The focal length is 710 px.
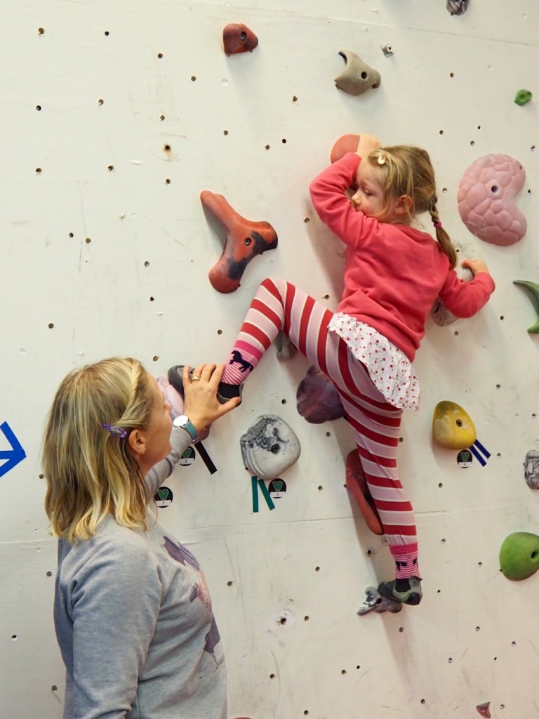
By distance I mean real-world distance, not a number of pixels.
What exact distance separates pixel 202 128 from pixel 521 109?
76 cm

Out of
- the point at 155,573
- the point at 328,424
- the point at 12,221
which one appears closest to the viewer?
the point at 155,573

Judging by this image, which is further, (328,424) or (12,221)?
(328,424)

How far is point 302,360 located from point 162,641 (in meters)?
0.65

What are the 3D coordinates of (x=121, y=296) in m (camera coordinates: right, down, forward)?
(-0.27, -0.12, 1.32)

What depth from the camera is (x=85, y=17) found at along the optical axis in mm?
1275

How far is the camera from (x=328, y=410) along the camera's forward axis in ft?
4.73

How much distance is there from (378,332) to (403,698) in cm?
83

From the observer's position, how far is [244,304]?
4.59 ft

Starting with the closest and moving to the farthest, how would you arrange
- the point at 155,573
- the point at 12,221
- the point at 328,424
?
the point at 155,573, the point at 12,221, the point at 328,424

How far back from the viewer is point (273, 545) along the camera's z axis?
1.43 meters

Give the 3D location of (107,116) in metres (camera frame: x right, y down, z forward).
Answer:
(-0.30, -0.44, 1.30)

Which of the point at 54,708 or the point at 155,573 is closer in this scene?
the point at 155,573

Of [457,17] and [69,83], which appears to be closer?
[69,83]

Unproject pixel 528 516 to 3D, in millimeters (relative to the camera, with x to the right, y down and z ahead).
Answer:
(606, 367, 1662)

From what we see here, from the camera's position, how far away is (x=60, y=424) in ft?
3.15

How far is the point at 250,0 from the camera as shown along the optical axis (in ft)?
4.53

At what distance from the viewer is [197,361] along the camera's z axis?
4.50 ft

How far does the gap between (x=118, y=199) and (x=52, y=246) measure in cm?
15

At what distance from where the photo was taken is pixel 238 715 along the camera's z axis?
1422 millimetres

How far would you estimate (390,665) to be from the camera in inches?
60.9

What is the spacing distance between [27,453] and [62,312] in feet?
0.85

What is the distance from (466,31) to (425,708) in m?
1.50
